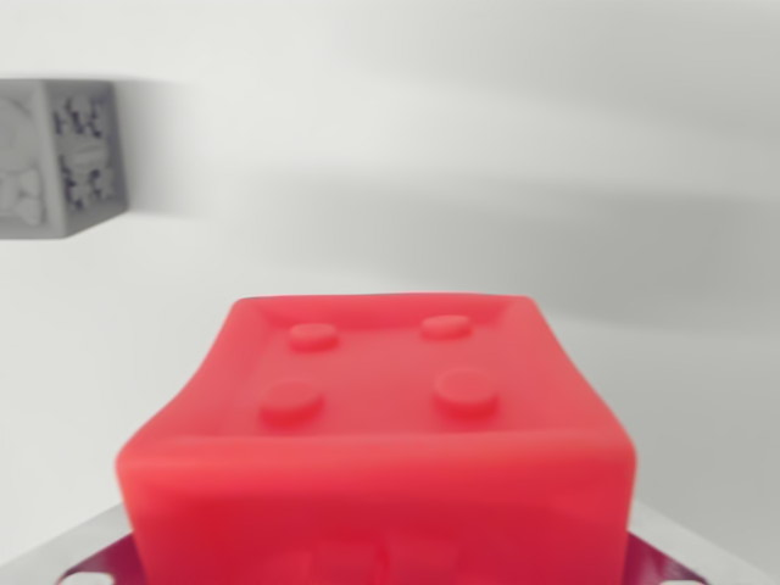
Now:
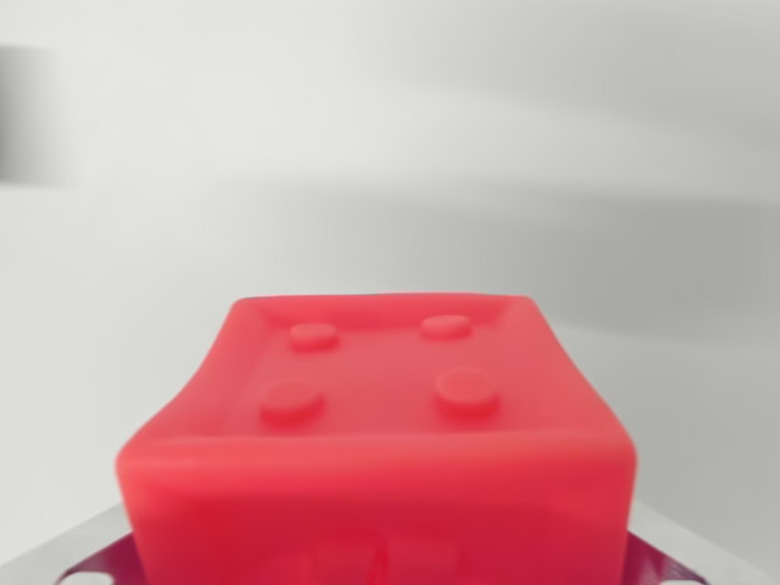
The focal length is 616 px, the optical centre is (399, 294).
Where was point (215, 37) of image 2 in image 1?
[350, 75]
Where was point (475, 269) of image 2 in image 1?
[587, 295]
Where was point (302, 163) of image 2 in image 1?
[426, 194]
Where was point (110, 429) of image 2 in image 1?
hidden
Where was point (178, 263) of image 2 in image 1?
[302, 288]
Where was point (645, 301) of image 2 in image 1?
[749, 327]
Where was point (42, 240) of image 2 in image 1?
[173, 265]
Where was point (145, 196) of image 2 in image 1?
[274, 225]
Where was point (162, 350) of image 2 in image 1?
hidden
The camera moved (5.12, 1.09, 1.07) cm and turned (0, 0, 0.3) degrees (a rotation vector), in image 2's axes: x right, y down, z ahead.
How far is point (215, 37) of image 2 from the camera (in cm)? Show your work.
Match in image 1: (350, 75)
Lens distortion: small
Without the rotation = (350, 75) rotated by (0, 0, -0.3) degrees = (349, 75)
Shift in x = 349 - 215 = 134 px
Pixels from centre = 349 - 399 = -50 px
Depth = (focal length × move right - pixels from centre × move ahead) / shift = (616 × 5.12 - (-50) × 1.07) / 134 = (3153.92 - (-53.5)) / 134 = 3207.42 / 134 = 23.9 cm
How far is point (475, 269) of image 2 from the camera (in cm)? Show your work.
Match in image 1: (587, 295)
Lens distortion: small
Without the rotation = (587, 295) rotated by (0, 0, -0.3) degrees = (587, 294)
Shift in x = 587 - 475 = 112 px
Pixels from centre = 587 - 399 = 188 px
Depth = (focal length × move right - pixels from centre × move ahead) / shift = (616 × 5.12 - 188 × 1.07) / 112 = (3153.92 - 201.16) / 112 = 2952.76 / 112 = 26.4 cm
